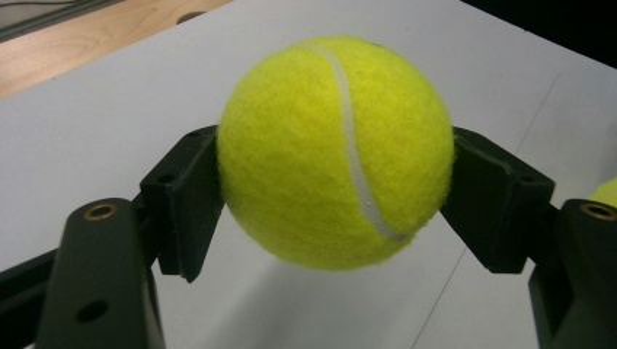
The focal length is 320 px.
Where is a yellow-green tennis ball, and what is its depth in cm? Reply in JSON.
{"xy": [335, 144], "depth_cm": 5.8}
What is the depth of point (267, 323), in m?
0.156
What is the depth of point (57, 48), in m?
0.282
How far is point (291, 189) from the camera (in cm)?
6.1
